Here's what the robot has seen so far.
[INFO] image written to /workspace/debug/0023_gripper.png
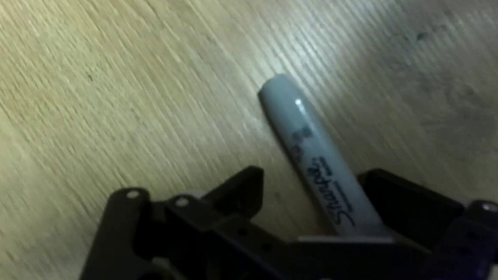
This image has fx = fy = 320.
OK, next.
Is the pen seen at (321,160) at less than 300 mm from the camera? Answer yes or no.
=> yes
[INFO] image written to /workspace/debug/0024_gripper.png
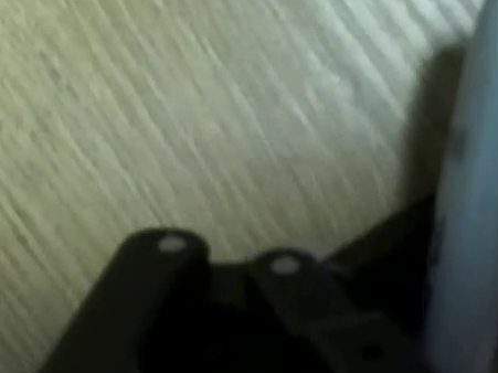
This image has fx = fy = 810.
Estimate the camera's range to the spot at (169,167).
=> 163 mm
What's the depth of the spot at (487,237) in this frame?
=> 133 mm
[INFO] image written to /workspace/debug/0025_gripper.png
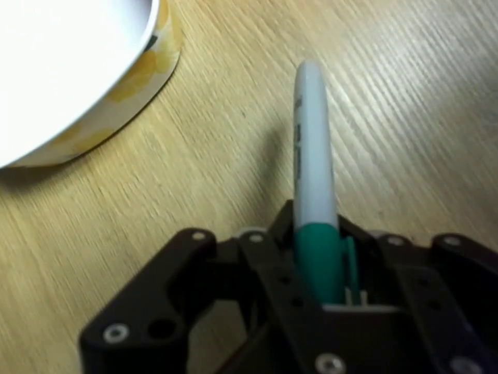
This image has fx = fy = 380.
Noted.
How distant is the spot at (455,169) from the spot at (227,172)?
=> 138 mm
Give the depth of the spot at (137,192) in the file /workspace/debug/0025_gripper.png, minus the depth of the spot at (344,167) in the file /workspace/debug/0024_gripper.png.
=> 97 mm
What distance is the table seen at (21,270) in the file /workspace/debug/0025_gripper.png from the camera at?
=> 267 mm
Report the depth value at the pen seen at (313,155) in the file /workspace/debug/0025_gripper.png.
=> 156 mm
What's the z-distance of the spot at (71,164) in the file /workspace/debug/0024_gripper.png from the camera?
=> 164 mm
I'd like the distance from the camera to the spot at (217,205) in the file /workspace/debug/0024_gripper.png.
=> 162 mm
